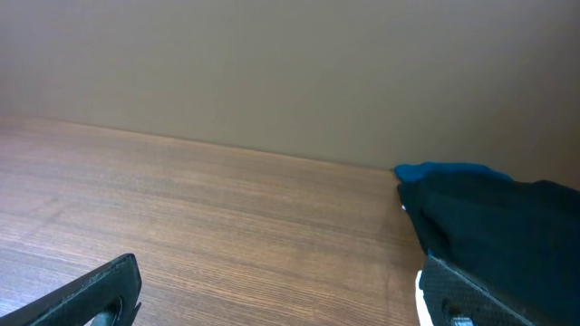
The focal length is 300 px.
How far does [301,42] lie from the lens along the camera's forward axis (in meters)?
0.540

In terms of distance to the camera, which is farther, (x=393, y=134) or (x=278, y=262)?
(x=393, y=134)

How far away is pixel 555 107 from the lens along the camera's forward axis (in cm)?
51.3

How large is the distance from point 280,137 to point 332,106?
0.128 meters

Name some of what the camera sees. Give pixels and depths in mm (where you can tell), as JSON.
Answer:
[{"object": "plain wall", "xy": [272, 73], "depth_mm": 577}, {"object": "black garment", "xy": [497, 222]}]

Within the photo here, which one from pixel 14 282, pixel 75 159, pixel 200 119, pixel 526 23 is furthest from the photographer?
pixel 200 119

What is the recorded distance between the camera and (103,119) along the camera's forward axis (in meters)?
0.697

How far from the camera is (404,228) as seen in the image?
0.439 metres

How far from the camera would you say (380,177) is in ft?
1.936

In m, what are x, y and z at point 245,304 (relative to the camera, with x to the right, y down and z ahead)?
(-0.043, 0.146, 0.299)

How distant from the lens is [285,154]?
25.60 inches

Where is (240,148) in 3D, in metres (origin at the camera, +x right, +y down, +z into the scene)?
(-0.104, -0.029, 0.659)

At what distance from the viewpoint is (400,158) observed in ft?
1.992

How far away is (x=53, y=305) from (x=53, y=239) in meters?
0.388

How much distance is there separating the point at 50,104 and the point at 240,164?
1.692 ft

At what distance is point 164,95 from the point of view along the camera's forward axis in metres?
0.640

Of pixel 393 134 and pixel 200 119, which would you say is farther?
pixel 200 119

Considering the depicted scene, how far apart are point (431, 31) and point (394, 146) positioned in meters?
0.218
